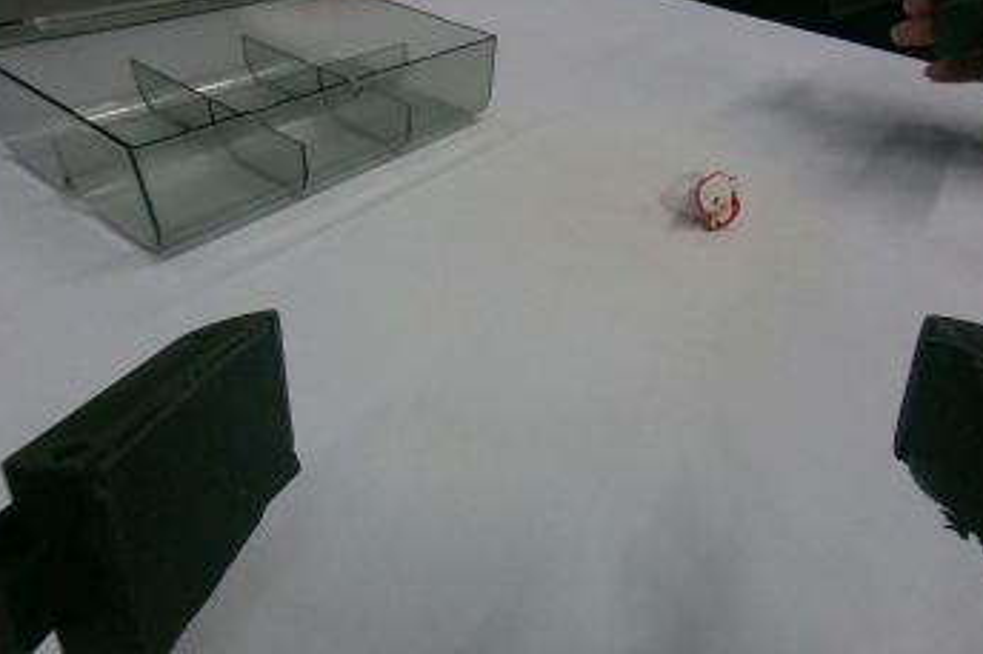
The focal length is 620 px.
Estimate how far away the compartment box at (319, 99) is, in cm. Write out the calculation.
True size ≈ 20.9 cm
Edge pixels: (11, 148), (491, 73)
Size in the image = √((491 - 11)² + (148 - 73)²) = 486 px
Depth = focal length × true size / size in the image = 620 × 20.9 / 486 = 26.7 cm
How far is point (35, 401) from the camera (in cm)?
16.9
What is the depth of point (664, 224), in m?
0.279
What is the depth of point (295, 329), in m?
0.202
